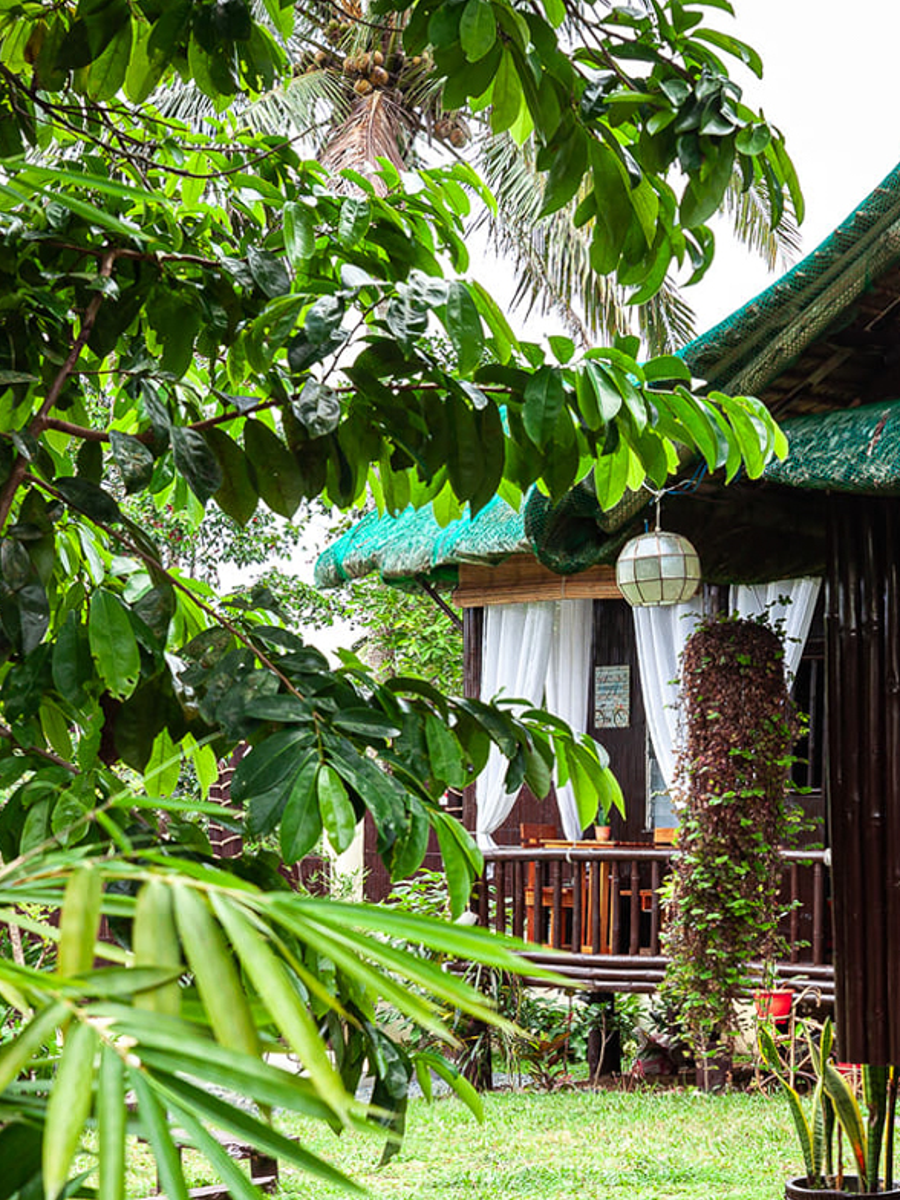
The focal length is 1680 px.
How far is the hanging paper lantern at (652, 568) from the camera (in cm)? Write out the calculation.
Opposite edges: (615, 569), (700, 568)
Actual size ≈ 33.7 cm
Size in the image = √((700 - 615)² + (569 - 568)²) = 85 px
Distance = focal length · actual size / size in the image = 1680 · 33.7 / 85 = 666.1 cm
